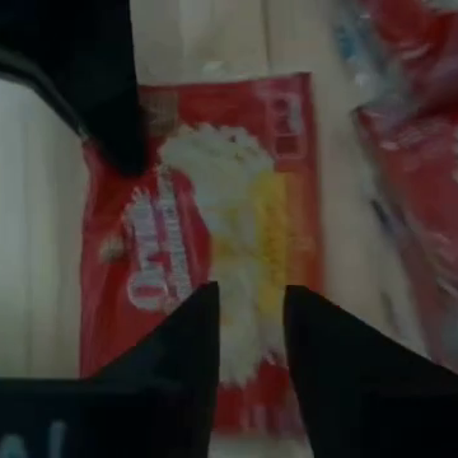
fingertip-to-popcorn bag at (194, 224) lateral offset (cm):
2.1 left
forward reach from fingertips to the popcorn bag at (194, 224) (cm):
6.1
